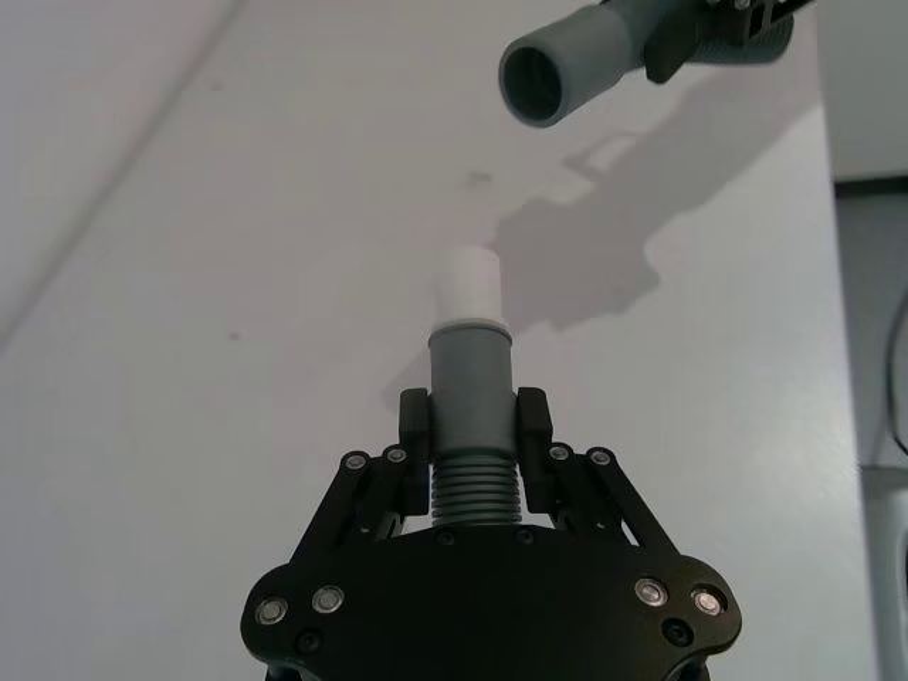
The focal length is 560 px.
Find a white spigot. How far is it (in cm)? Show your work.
Location: (467, 288)
Endpoints: (439, 288), (500, 286)
Apparent span = sqrt((500 - 439)**2 + (288 - 286)**2) = 61 px
Physical span ~ 2.0 cm
Distance from the camera = focal length * physical span / apparent span = 560 * 2.0 / 61 = 18.4 cm
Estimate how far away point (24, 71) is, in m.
0.373
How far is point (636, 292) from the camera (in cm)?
30.3
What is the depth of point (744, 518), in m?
0.242
